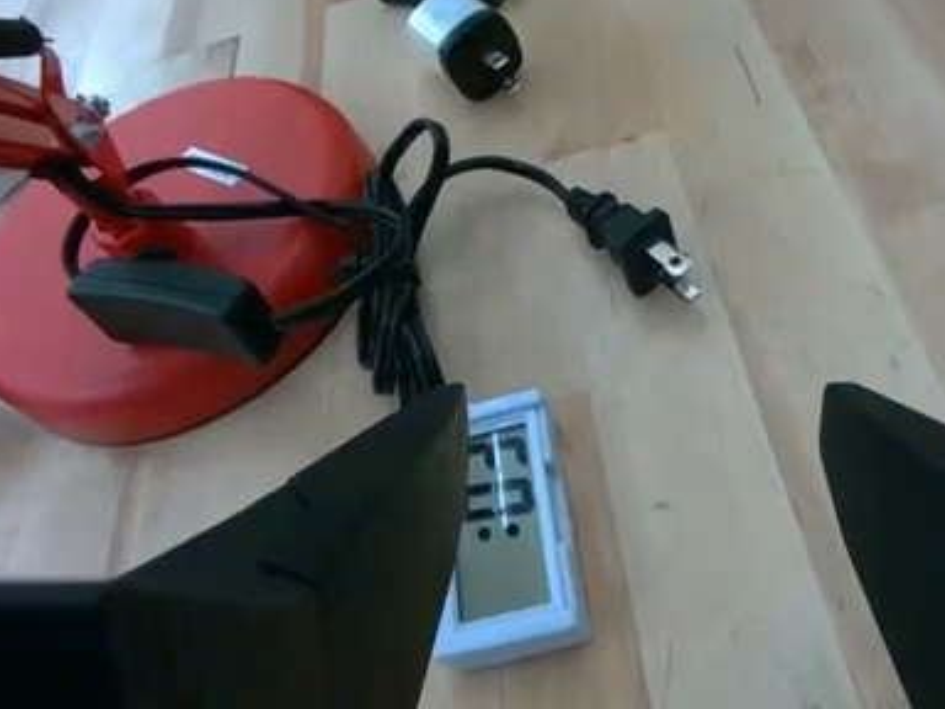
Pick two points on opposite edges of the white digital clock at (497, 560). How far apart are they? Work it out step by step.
Physical span: about 6.3 cm
Endpoints: (470, 405), (515, 659)
Span in the image = sqrt((515 - 470)^2 + (659 - 405)^2) = 258 px
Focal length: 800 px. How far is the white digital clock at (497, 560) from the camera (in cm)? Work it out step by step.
Distance from the camera = focal length * physical span / span in the image = 800 * 6.3 / 258 = 19.5 cm
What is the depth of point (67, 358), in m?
0.24
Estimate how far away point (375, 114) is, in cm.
31.8
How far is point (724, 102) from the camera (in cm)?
27.8
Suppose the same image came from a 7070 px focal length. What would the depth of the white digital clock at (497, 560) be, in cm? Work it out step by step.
Distance from the camera = focal length * physical span / span in the image = 7070 * 6.3 / 258 = 172.6 cm
